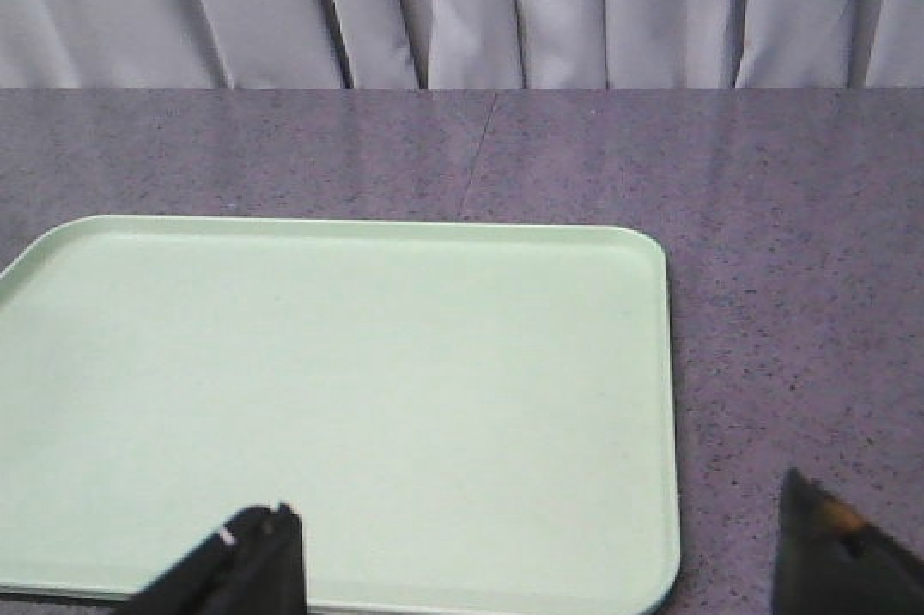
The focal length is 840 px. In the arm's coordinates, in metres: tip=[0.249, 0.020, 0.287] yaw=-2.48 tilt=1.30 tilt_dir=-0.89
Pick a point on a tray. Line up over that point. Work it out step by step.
Tray: at (447, 390)
Spot straight below the gripper: below the picture
Error right in the picture ≈ -0.050 m
Error up in the picture ≈ 0.232 m
Picture right, in the arm's axes = (cos(yaw), sin(yaw)) = (cos(-2.48), sin(-2.48)) = (-0.789, -0.614)
Picture up, in the arm's axes = (-sin(yaw), cos(yaw)) = (0.614, -0.789)
Move = error right × picture right + error up × picture up = -0.050 × (-0.789, -0.614) + 0.232 × (0.614, -0.789) = (0.182, -0.152) m
New position = tip + move = (0.249, 0.020) + (0.182, -0.152) = (0.431, -0.132) m
Length of the move = √(0.182² + (-0.152)²) = 0.237 m
Lined up before the move (within 0.02 m)? 0.237 ≥ 0.02, so no
